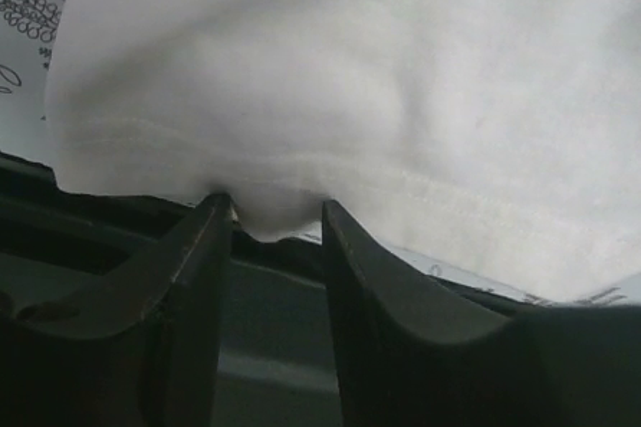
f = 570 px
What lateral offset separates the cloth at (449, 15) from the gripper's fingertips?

Right: 39 millimeters.

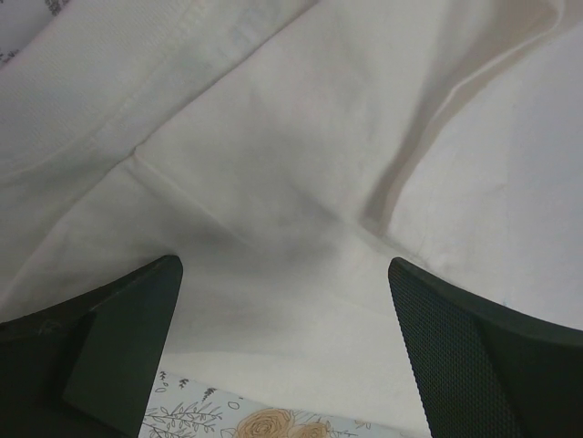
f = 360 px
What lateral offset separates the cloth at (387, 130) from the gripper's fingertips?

Right: 46 millimeters.

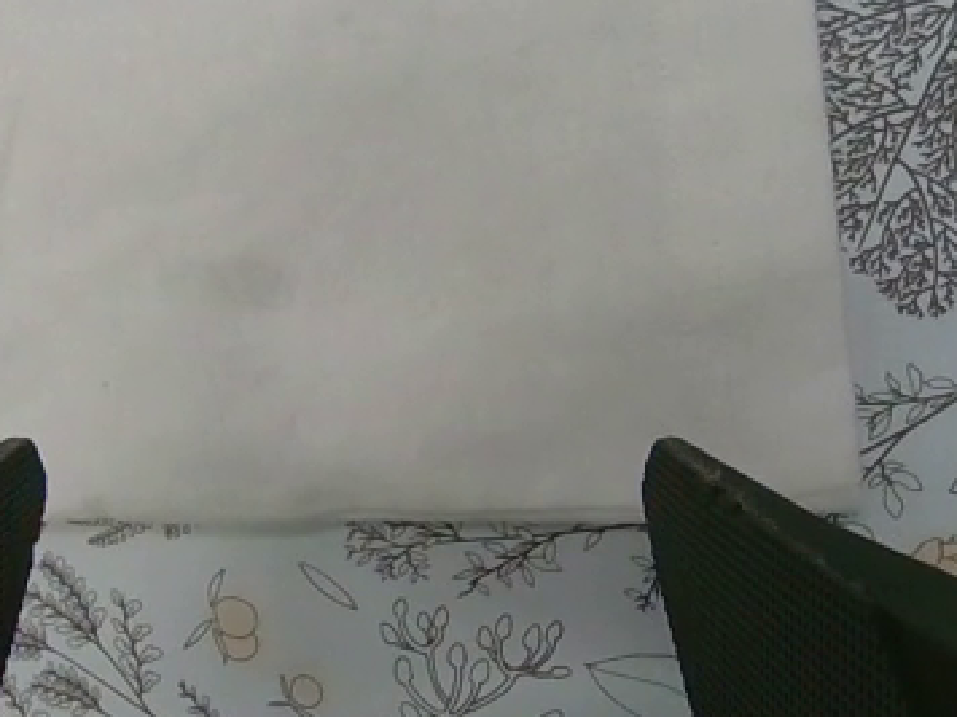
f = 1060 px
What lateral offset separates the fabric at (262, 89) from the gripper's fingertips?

Left: 16 millimeters.

